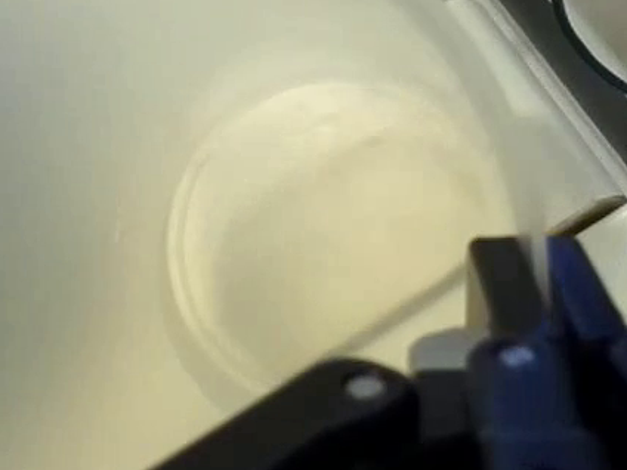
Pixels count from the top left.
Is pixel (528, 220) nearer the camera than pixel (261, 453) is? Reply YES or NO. NO.
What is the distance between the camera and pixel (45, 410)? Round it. 22 cm.
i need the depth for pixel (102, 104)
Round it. 21 cm.
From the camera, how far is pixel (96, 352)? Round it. 22 cm.
